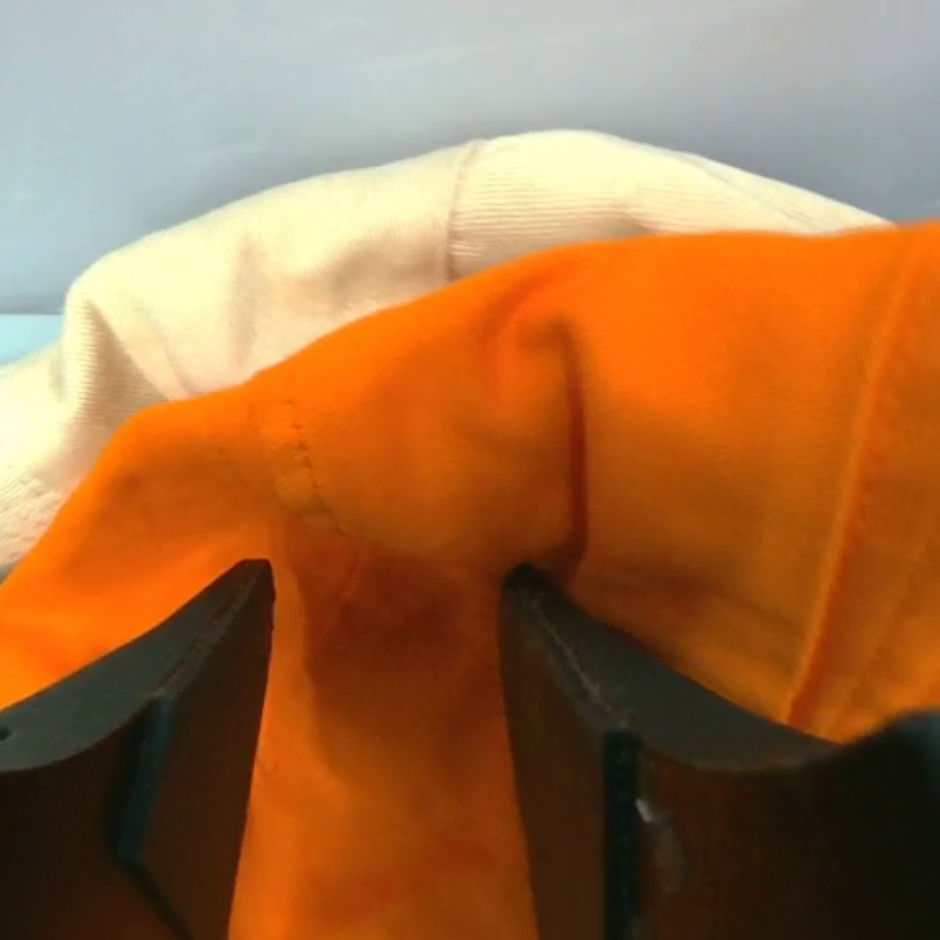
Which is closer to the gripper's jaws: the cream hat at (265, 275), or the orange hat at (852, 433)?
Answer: The cream hat
